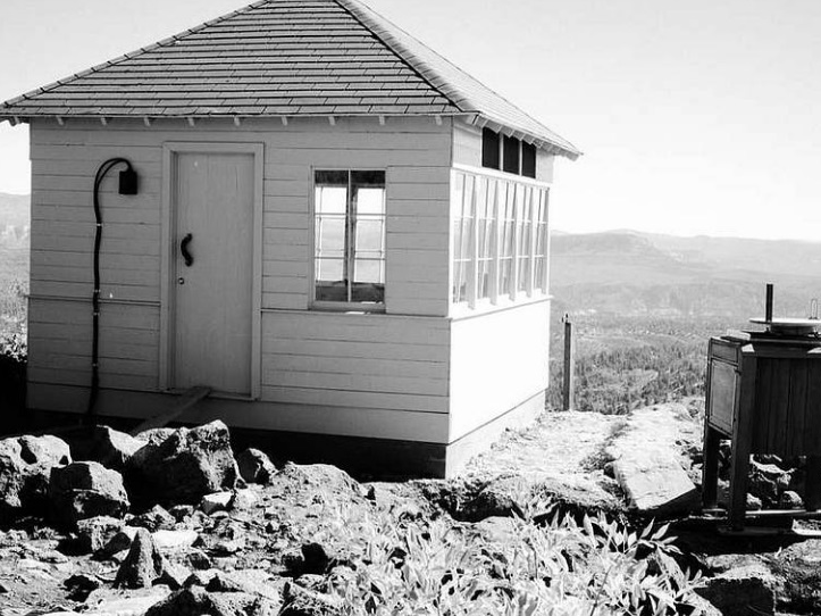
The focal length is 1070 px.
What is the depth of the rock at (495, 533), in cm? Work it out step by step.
Edges: (474, 526), (522, 527)
Real size ≈ 34.5 cm
Size in pixels = √((522 − 474)² + (527 − 526)²) = 48 px
Distance from the camera = focal length × real size ÷ size in pixels = 1070 × 34.5 ÷ 48 = 769.1 cm
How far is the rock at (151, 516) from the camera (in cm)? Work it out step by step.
Edges: (127, 524), (174, 516)
Real size ≈ 38.8 cm
Size in pixels = √((174 − 127)² + (524 − 516)²) = 48 px
Distance from the camera = focal length × real size ÷ size in pixels = 1070 × 38.8 ÷ 48 = 864.9 cm
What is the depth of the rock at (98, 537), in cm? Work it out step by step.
Edges: (74, 529), (121, 529)
Real size ≈ 36.2 cm
Size in pixels = 121 − 74 = 47 px
Distance from the camera = focal length × real size ÷ size in pixels = 1070 × 36.2 ÷ 47 = 824.1 cm
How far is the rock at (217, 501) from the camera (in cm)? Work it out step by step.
Edges: (199, 507), (233, 497)
Real size ≈ 30.6 cm
Size in pixels = √((233 − 199)² + (507 − 497)²) = 35 px
Distance from the camera = focal length × real size ÷ size in pixels = 1070 × 30.6 ÷ 35 = 935.5 cm
